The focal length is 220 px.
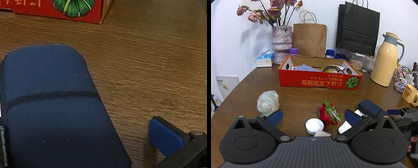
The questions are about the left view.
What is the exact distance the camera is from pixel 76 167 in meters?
0.10

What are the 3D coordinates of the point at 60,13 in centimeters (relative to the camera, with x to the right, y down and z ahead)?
(-5.6, -9.3, 27.5)

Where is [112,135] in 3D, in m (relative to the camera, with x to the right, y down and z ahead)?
(0.005, 0.029, 0.120)

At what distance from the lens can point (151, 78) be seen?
208mm

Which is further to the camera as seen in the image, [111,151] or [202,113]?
[202,113]

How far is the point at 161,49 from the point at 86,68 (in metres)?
0.12

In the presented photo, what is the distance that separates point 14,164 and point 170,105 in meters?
0.14

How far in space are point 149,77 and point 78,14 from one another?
0.13 meters

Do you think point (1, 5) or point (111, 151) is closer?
point (111, 151)

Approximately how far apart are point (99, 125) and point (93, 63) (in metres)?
0.10

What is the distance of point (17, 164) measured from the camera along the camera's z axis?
0.10 metres

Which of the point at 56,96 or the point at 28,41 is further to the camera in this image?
the point at 28,41

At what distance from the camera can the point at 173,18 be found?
31.4 centimetres

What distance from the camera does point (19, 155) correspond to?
0.10 meters

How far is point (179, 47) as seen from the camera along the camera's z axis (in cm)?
25.4

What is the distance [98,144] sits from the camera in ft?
0.37

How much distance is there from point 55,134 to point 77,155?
16mm

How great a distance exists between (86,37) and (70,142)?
0.17 meters

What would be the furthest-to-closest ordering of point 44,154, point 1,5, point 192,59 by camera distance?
point 1,5
point 192,59
point 44,154

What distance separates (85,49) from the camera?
0.23m

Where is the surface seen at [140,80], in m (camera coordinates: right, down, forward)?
(0.035, -0.003, 0.204)

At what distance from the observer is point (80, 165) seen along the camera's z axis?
0.331ft

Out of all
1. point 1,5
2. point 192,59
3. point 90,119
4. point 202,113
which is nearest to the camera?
point 90,119
